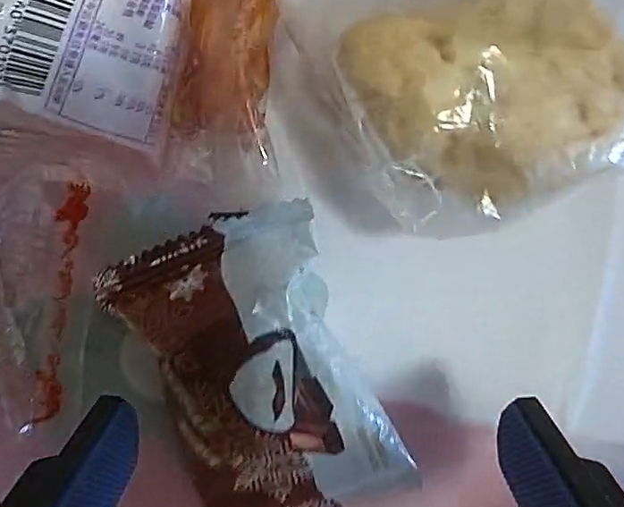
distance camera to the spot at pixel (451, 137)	4.5 inches
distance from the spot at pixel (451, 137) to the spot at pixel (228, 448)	3.3 inches
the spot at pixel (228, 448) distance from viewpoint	4.6 inches
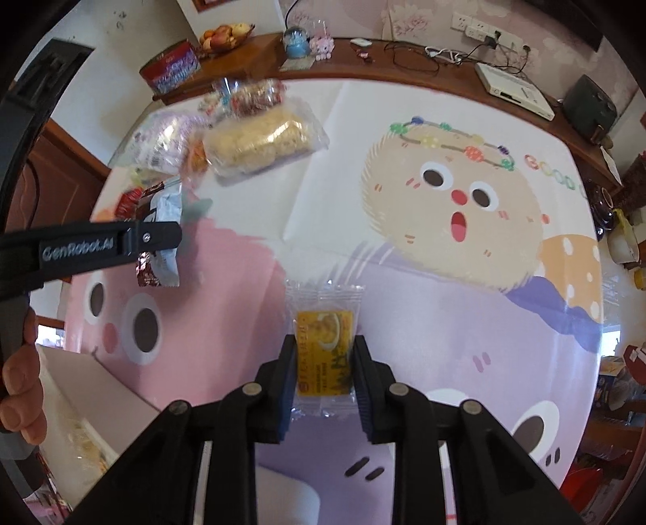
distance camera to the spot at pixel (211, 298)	6.9 inches
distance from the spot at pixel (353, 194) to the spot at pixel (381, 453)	7.5 inches
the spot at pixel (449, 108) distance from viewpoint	7.6 inches
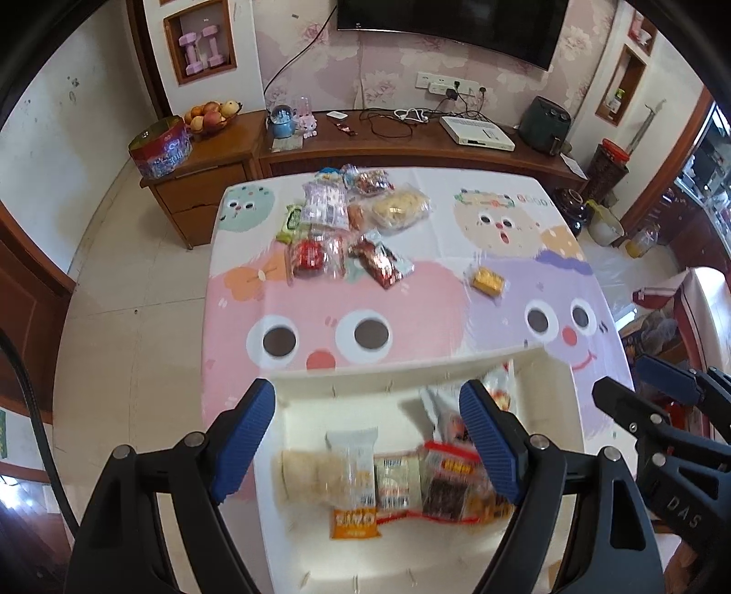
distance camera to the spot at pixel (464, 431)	9.7 inches
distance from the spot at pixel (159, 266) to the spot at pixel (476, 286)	56.1 inches
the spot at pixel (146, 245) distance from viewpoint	46.9 inches
